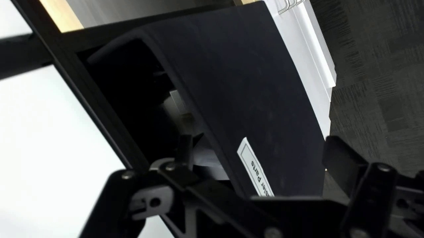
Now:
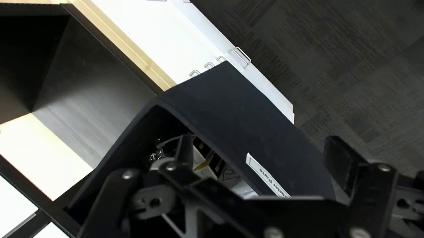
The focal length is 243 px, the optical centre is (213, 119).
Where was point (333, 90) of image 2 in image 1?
[384, 64]
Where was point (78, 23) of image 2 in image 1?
out of view
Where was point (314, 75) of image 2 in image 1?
[372, 39]
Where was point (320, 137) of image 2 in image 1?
[344, 110]
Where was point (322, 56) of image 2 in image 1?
[393, 19]
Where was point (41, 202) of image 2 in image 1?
[39, 22]
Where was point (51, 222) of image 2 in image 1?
[51, 64]
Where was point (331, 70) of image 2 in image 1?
[393, 40]
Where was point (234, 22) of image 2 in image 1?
out of view
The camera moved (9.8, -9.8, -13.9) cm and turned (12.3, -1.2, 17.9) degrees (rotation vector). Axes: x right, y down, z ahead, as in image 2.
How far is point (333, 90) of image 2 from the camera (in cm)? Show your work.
Same point in image 1: (384, 64)
Lens distortion: small
Without the rotation = (384, 64) rotated by (-12.3, 1.2, -17.9) degrees = (367, 67)
Shift in x = 367 - 333 = 34 px
Pixels from centre = 367 - 213 = 154 px
Depth = (focal length * move right - pixels from centre * move ahead) / shift = (243 * 9.8 - 154 * (-13.9)) / 34 = (2381.4 - (-2140.6)) / 34 = 4522 / 34 = 133.0 cm
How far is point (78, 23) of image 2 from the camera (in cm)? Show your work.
Same point in image 1: out of view, so can't triangulate
Estimated depth ≈ 60.6 cm
